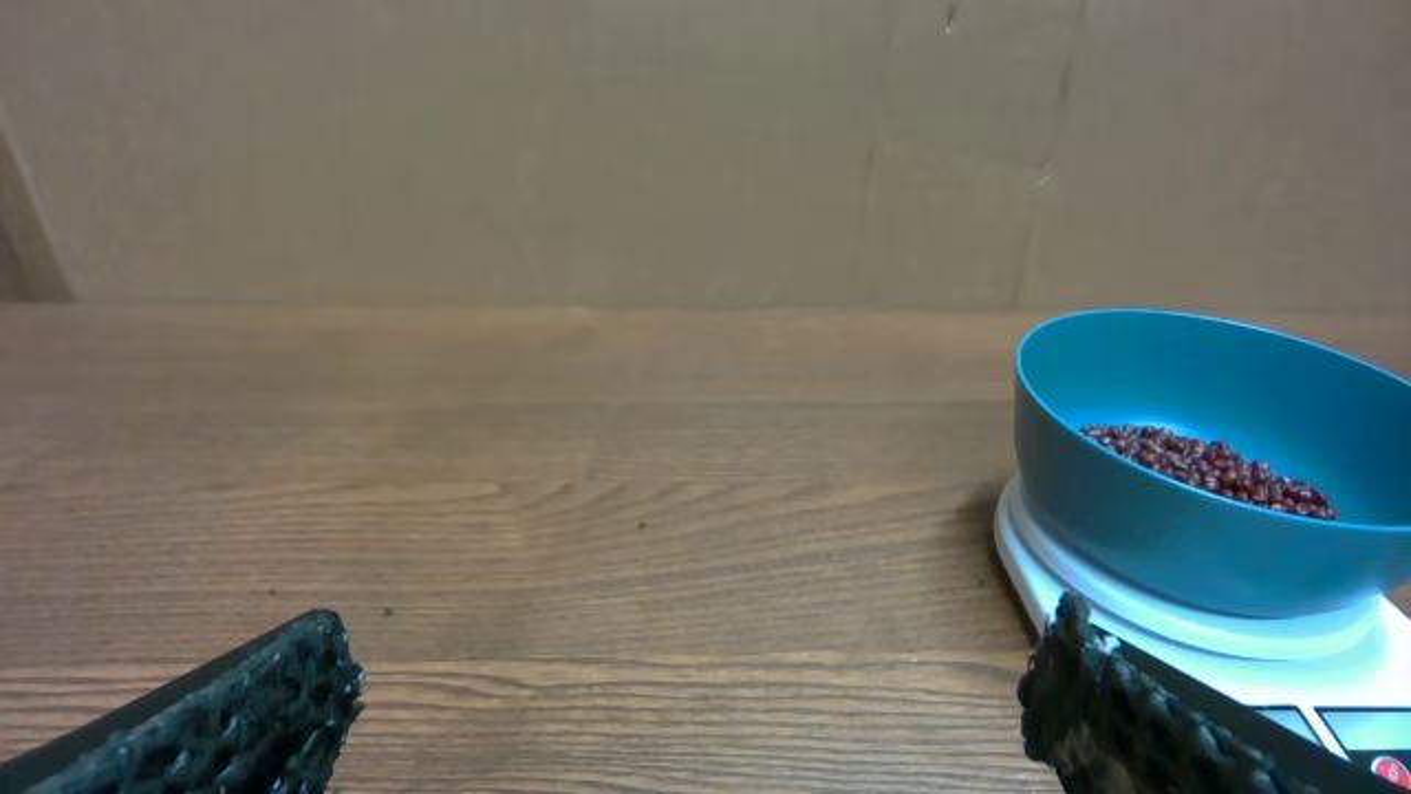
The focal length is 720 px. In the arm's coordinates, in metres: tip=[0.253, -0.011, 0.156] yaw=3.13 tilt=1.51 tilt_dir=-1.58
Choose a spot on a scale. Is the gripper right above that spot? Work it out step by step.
Scale: pixel (1315, 669)
Where the gripper would land: below the image
Gap right in the image ≈ 0.239 m
Gap up in the image ≈ 0.120 m
Image right, in the arm's axes = (cos(yaw), sin(yaw)) = (cos(3.13), sin(3.13)) = (-1.000, 0.012)
Image up, in the arm's axes = (-sin(yaw), cos(yaw)) = (-0.012, -1.000)
Move = gap right * image right + gap up * image up = 0.239 * (-1.000, 0.012) + 0.120 * (-0.012, -1.000) = (-0.240, -0.117) m
Goal = tip + move = (0.253, -0.011) + (-0.240, -0.117) = (0.013, -0.128) m
Length of the move = sqrt((-0.240)^2 + (-0.117)^2) = 0.267 m
Lined up (within 0.02 m)? 0.267 >= 0.02, so no
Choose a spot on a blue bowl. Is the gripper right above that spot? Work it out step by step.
Blue bowl: pixel (1218, 378)
Where the gripper would land: below the image
Gap right in the image ≈ 0.260 m
Gap up in the image ≈ 0.250 m
Image right, in the arm's axes = (cos(yaw), sin(yaw)) = (cos(3.13), sin(3.13)) = (-1.000, 0.012)
Image up, in the arm's axes = (-sin(yaw), cos(yaw)) = (-0.012, -1.000)
Move = gap right * image right + gap up * image up = 0.260 * (-1.000, 0.012) + 0.250 * (-0.012, -1.000) = (-0.263, -0.247) m
Goal = tip + move = (0.253, -0.011) + (-0.263, -0.247) = (-0.010, -0.258) m
Length of the move = sqrt((-0.263)^2 + (-0.247)^2) = 0.361 m
Lined up (within 0.02 m)? 0.361 >= 0.02, so no
